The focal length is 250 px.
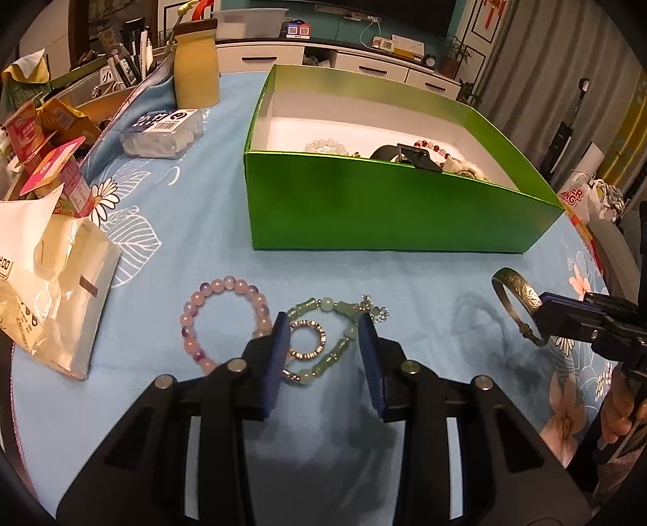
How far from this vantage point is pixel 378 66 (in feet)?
4.71

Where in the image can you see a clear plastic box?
(162, 132)

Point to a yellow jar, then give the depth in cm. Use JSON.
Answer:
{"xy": [196, 67], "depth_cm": 22.6}

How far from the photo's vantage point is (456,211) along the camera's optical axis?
0.14m

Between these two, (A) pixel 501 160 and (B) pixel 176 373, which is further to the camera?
(A) pixel 501 160

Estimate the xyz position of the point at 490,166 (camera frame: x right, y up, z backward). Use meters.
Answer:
(0.213, 0.115, -0.250)

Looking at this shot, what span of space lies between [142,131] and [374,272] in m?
0.26

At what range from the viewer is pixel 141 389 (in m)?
0.09

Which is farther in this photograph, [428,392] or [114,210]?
[114,210]

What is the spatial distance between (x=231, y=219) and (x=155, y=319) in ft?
0.29

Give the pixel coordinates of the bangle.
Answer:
[522,291]

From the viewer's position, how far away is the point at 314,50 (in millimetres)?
1335

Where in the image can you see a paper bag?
(53, 291)

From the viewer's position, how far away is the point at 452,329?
147 mm

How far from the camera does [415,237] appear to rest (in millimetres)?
164

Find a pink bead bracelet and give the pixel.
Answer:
(225, 320)

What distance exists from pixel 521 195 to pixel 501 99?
9.050 feet

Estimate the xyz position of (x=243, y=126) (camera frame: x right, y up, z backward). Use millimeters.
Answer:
(-93, 151, -250)

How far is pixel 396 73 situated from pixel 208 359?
2.13m

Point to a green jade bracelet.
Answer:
[338, 349]

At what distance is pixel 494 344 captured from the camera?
143 millimetres

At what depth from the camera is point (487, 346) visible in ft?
0.46

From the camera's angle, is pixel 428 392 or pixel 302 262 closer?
pixel 428 392
